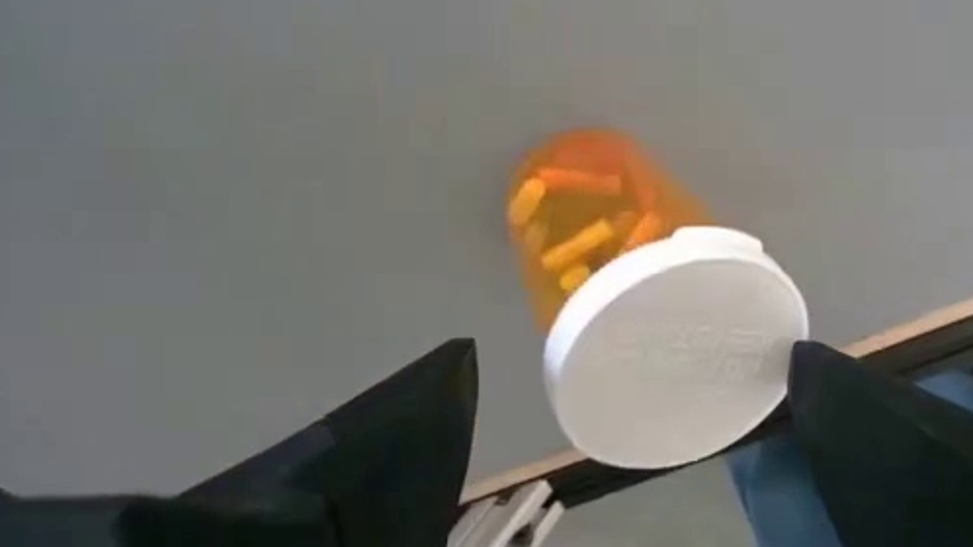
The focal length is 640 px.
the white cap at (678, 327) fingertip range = 1.7 cm
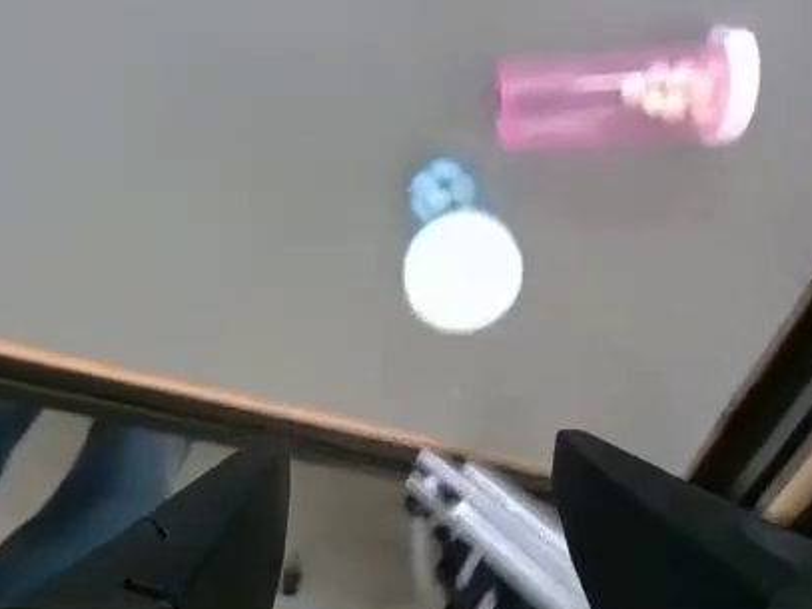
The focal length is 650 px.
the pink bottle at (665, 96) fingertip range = 12.1 cm
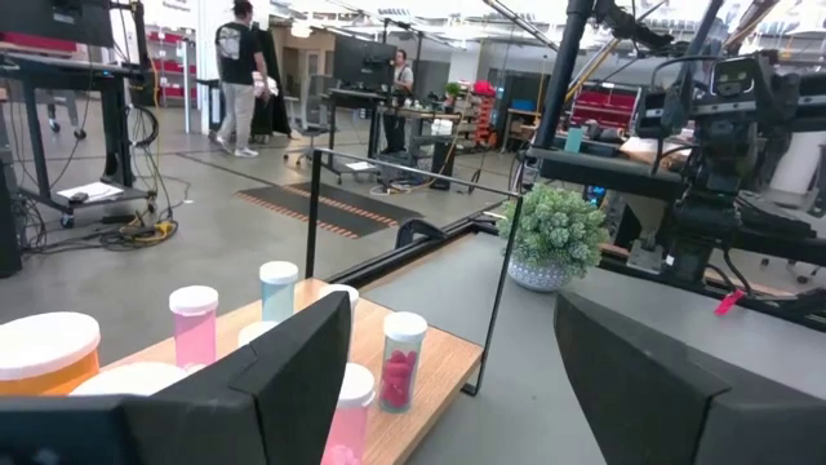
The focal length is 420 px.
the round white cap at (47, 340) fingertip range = 22.2 cm
